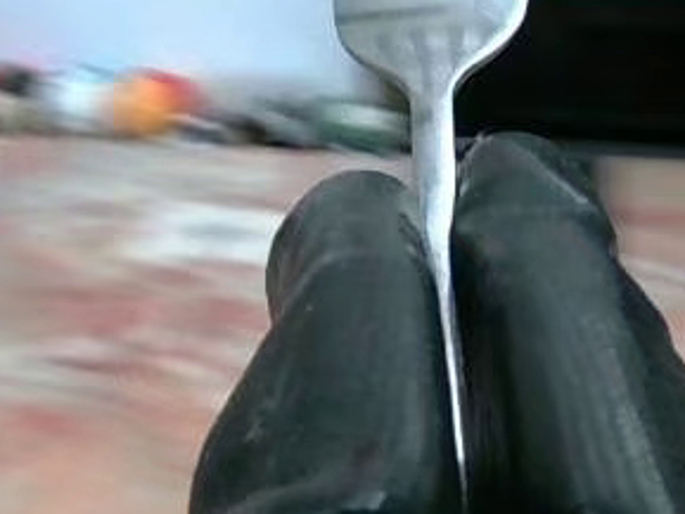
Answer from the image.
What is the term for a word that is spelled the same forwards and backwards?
Such a word is called a palindrome.
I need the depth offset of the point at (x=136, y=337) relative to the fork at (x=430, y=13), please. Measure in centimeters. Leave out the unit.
38.3
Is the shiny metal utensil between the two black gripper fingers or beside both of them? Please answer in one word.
Between
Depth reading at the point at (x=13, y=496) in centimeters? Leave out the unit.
36.8
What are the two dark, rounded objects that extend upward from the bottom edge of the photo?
Gripper fingers
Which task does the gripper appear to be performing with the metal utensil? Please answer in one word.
Holding
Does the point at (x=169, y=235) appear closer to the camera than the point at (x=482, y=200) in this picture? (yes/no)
No.
